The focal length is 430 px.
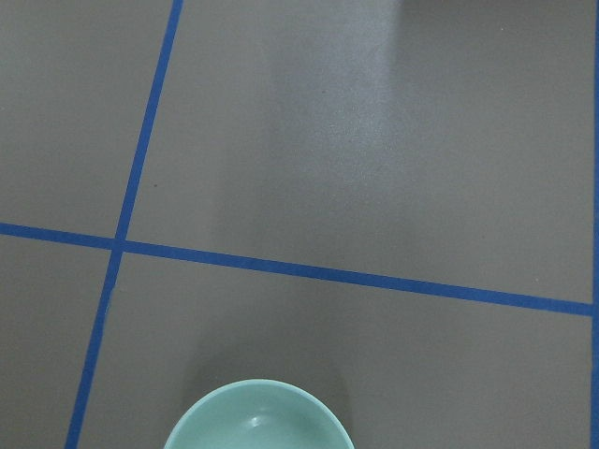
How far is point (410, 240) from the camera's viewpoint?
0.366 m

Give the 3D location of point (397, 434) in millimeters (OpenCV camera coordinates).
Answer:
(76, 165, 336)

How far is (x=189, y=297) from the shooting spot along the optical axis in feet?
1.194

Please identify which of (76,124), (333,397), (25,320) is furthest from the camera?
(76,124)

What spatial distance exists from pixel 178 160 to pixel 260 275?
0.423ft

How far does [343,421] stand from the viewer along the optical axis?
0.339 metres

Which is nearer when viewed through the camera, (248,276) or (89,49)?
(248,276)

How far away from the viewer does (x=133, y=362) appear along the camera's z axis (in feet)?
1.165

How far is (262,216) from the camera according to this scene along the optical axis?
375 millimetres

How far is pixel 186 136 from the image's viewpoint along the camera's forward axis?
39.4 cm

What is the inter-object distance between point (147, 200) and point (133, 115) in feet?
0.276

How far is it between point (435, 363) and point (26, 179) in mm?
391

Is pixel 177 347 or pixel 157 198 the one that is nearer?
pixel 177 347

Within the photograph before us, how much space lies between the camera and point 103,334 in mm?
361

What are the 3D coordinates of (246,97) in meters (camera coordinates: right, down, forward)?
(-0.049, -0.116, 0.399)

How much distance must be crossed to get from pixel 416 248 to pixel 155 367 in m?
0.237

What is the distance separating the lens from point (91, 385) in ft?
1.158

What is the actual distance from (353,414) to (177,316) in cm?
16.3

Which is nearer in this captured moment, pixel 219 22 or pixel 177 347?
pixel 177 347

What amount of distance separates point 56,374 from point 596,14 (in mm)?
578

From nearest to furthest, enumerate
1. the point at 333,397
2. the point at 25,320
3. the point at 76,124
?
the point at 333,397 < the point at 25,320 < the point at 76,124

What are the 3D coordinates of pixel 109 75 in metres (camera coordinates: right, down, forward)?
(-0.180, -0.140, 0.410)

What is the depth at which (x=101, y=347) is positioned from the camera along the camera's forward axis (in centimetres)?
35.9
